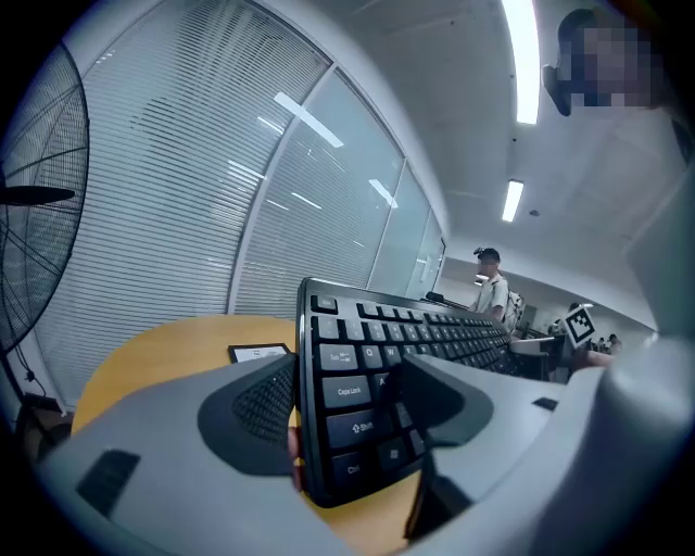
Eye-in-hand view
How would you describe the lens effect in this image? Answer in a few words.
Wide fisheye distortion with dark corners.
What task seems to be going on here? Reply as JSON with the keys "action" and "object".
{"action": "holding up", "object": "black computer keyboard"}
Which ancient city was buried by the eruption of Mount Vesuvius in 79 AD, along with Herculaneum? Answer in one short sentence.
Pompeii was buried by the eruption along with Herculaneum.
Which is closer to the camera if you compare the spot at pixel (336, 342) and the spot at pixel (376, 201)?
The spot at pixel (336, 342).
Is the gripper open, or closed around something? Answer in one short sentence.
The gripper is closed around an object it is holding.
What's the distance from my viewpoint to the keyboard @ (434, 338) (cm)? A rough figure will do.
11 cm.
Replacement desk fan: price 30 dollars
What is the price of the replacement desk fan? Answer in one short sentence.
The replacement desk fan costs 30 dollars.
